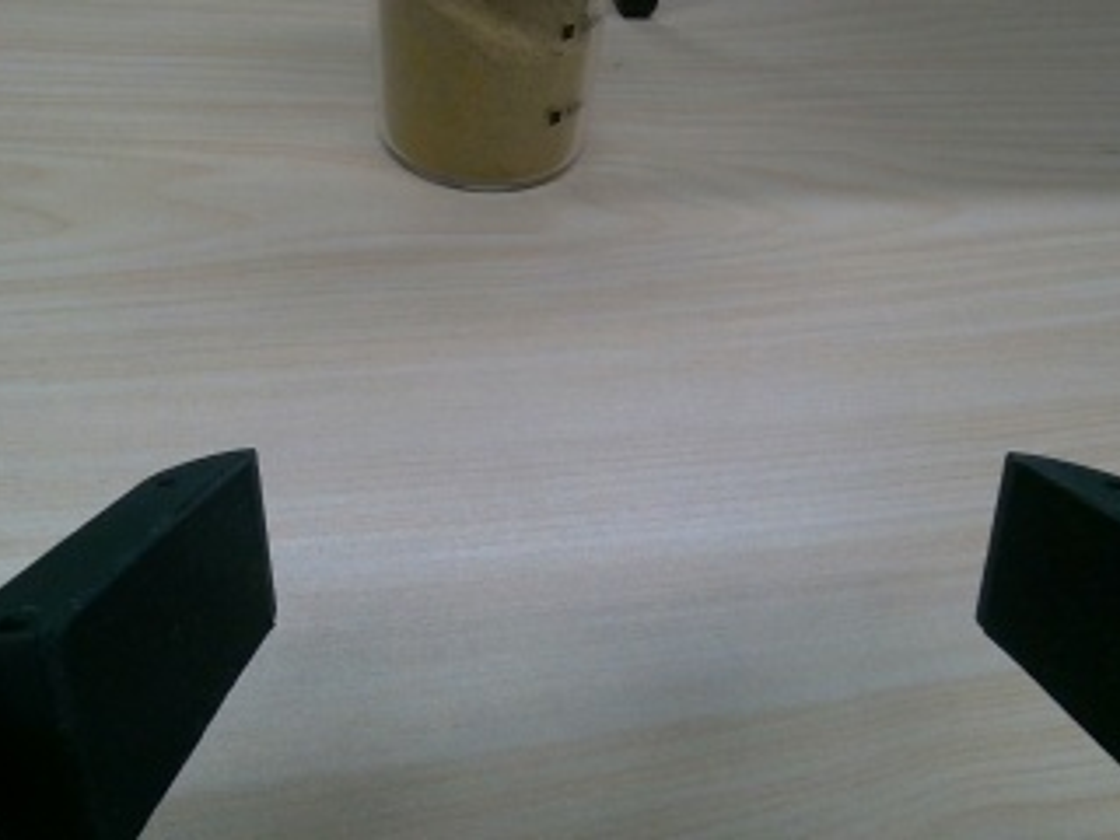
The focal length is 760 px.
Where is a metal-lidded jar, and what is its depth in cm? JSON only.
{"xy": [488, 92], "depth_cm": 26.2}
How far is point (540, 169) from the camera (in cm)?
28.8
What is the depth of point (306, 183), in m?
0.28
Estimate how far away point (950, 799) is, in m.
0.16
